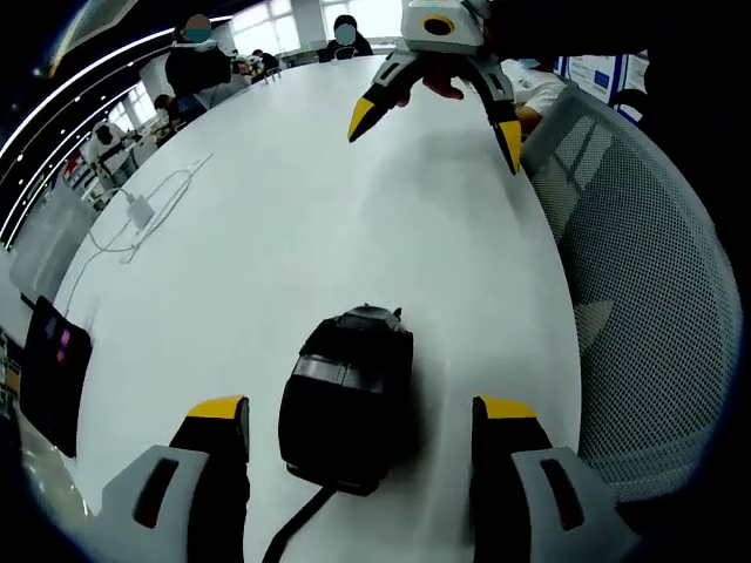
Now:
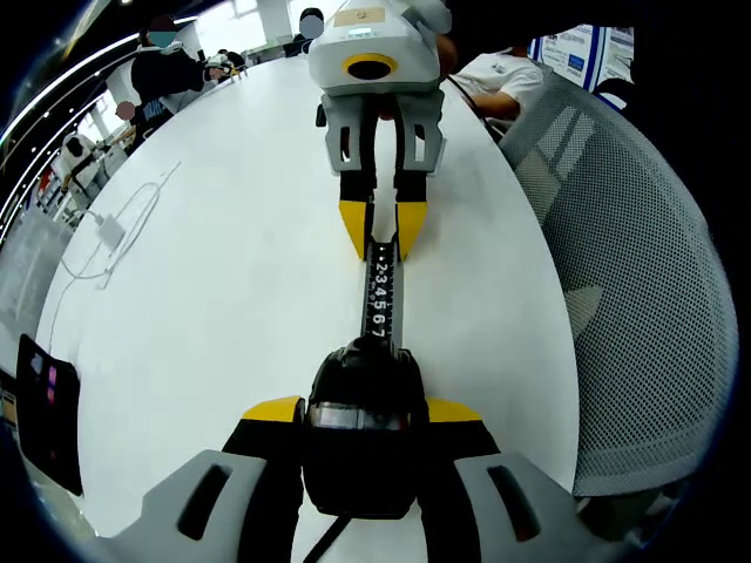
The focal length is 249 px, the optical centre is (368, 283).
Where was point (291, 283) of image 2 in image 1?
[307, 268]
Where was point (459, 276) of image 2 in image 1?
[468, 274]
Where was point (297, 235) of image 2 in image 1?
[318, 226]
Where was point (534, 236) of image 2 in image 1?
[546, 242]
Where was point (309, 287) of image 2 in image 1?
[323, 274]
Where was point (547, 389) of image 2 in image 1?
[548, 395]
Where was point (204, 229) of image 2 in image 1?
[231, 216]
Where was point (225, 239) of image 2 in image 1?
[250, 226]
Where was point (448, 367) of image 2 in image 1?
[449, 360]
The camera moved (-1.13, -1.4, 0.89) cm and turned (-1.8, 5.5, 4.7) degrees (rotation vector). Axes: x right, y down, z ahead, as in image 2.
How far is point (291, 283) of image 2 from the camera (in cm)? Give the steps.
Match in image 1: (307, 268)
Lens distortion: small
Without the rotation = (307, 268) rotated by (1.8, -5.5, -4.7) degrees = (279, 266)
Shift in y = 266 - 283 = -17 px
Pixels from centre = 266 - 283 = -17 px
Depth = (focal length * move down - pixels from centre * move ahead) / shift = (249 * (-1.4) - (-17) * 0.89) / (-17) = (-348.6 - (-15.13)) / (-17) = -333.47 / (-17) = 19.6 cm
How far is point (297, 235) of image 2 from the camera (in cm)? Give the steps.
Match in image 1: (318, 226)
Lens distortion: small
Without the rotation = (318, 226) rotated by (1.8, -5.5, -4.7) degrees = (287, 222)
Shift in y = 222 - 235 = -13 px
Pixels from centre = 222 - 283 = -61 px
Depth = (focal length * move down - pixels from centre * move ahead) / shift = (249 * (-1.4) - (-61) * 0.89) / (-13) = (-348.6 - (-54.29)) / (-13) = -294.31 / (-13) = 22.6 cm
